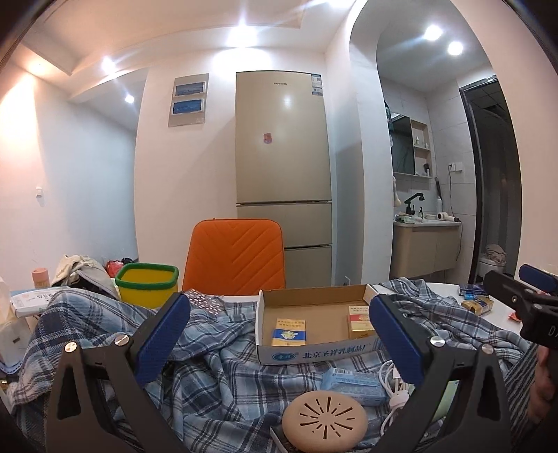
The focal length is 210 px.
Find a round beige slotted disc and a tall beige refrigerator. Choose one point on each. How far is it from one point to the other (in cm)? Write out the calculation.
Round beige slotted disc: pixel (313, 414), depth: about 14.5 cm
Tall beige refrigerator: pixel (283, 178), depth: about 110.5 cm
Offset in the image plane: about 45.6 cm
Depth offset = 110.5 - 14.5 = 96.0 cm
Distance = sqrt(offset in the image plane^2 + depth offset^2) = sqrt(45.6^2 + 96.0^2) = 106.3 cm
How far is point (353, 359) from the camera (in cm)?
25.8
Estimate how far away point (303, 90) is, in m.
1.051
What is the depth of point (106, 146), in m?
2.211
